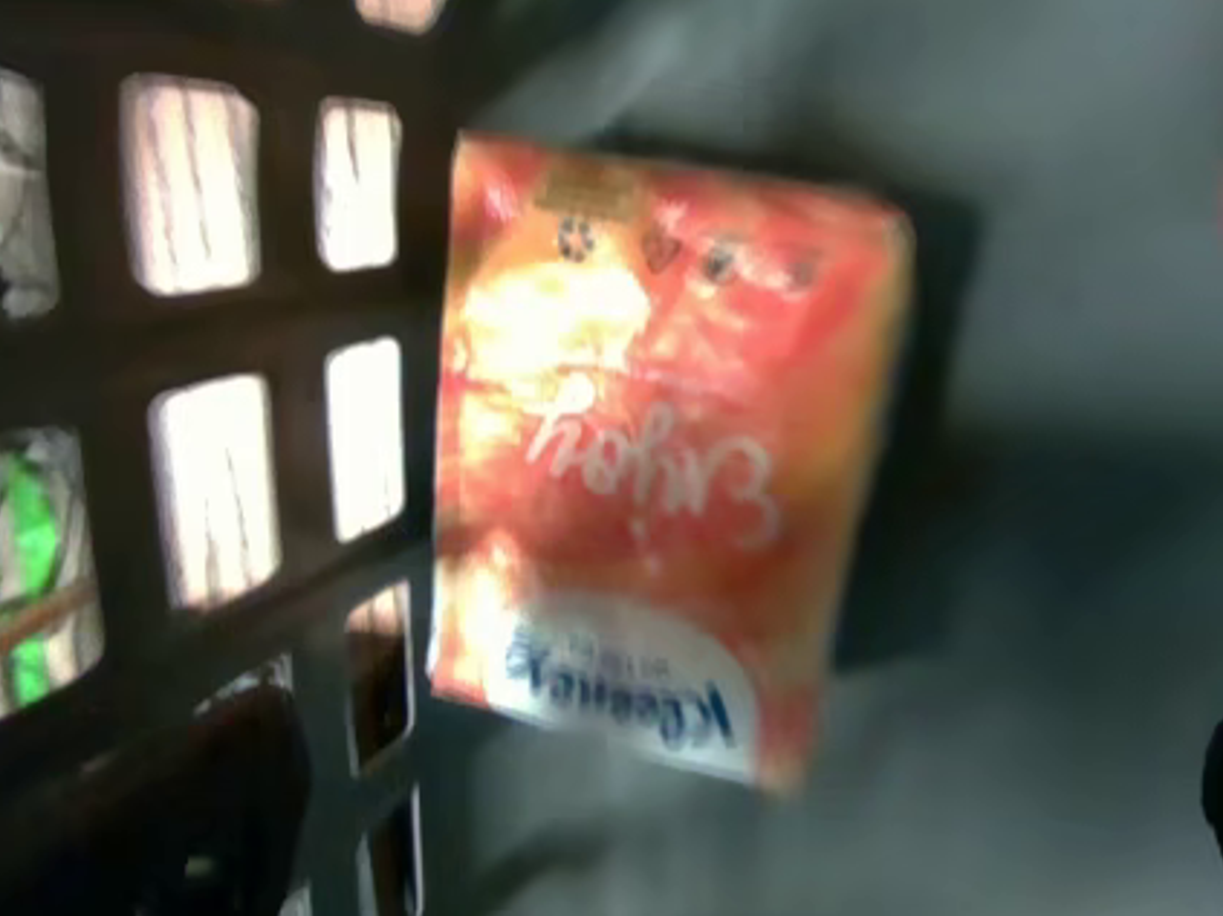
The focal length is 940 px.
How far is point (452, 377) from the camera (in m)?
0.11
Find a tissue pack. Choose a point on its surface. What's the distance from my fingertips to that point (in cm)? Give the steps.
Where the fingertips would meet: at (740, 746), depth: about 9.5 cm
Tissue pack: at (657, 443), depth: about 10.5 cm
Ahead = object depth - fingertip depth = 10.5 - 9.5 = 1.0 cm
Right of the fingertips: about -0.9 cm
Down from the fingertips: about -3.0 cm
Straight-line distance = sqrt(ahead^2 + right^2 + down^2) = sqrt(1.0^2 + (-0.9)^2 + (-3.0)^2) = 3.3 cm
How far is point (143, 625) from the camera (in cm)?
9.5
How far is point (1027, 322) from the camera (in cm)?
12.3
